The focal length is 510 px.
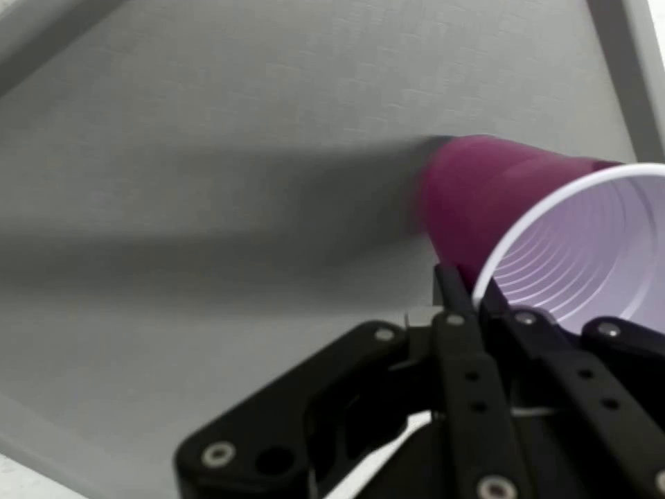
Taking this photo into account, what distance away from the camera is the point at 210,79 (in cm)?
24.1

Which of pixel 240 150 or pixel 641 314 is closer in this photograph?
pixel 641 314

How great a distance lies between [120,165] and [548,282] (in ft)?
0.678

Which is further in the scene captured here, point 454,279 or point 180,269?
point 180,269

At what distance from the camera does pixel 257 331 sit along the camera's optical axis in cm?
32.1

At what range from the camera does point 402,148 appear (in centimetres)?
27.2

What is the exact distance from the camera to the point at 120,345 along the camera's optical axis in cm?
31.0

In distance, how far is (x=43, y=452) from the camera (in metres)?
0.339

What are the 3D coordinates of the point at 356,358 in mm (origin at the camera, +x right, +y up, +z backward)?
(5, -24, -111)

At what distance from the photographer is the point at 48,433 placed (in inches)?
13.04

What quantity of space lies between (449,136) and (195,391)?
0.226 meters

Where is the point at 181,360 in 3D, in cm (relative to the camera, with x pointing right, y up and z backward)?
(-9.3, -6.9, -32.3)

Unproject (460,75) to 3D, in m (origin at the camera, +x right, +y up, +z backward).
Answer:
(0.066, 0.089, -0.255)

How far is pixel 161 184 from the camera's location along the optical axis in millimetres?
265

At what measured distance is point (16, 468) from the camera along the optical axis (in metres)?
0.347

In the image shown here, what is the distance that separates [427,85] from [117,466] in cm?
31.7

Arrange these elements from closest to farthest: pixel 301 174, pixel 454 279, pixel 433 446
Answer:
pixel 433 446 → pixel 454 279 → pixel 301 174

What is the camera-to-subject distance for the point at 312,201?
281mm

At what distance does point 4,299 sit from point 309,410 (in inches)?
9.94

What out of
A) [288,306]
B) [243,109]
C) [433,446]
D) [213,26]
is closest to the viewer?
[433,446]

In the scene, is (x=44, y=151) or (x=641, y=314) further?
(x=44, y=151)

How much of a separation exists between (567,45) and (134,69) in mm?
212

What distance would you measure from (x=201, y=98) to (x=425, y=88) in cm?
11.0
